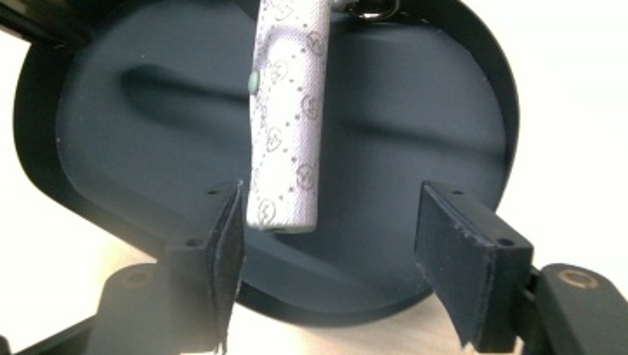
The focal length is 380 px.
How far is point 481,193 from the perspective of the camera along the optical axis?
0.156 meters

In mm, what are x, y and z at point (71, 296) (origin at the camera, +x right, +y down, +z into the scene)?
(-151, 75, 225)

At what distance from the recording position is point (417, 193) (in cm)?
16.4

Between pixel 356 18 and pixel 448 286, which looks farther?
pixel 356 18

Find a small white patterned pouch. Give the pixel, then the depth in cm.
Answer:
[285, 109], 13.2 cm

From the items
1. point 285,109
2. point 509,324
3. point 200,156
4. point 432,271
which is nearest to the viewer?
point 509,324

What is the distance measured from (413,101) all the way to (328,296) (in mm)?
96

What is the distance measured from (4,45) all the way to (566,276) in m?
0.406

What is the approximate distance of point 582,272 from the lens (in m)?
0.069

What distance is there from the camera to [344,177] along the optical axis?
17.6 cm

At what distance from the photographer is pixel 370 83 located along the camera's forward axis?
7.07 inches

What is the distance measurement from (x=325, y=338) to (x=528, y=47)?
0.498 feet

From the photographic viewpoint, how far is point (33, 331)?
231 mm

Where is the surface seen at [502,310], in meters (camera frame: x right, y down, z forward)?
(0.036, 0.026, 0.073)

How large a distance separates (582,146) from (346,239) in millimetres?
99

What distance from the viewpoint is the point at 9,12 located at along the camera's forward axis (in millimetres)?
181

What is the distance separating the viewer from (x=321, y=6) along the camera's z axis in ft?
0.460

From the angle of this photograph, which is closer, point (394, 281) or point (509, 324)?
point (509, 324)
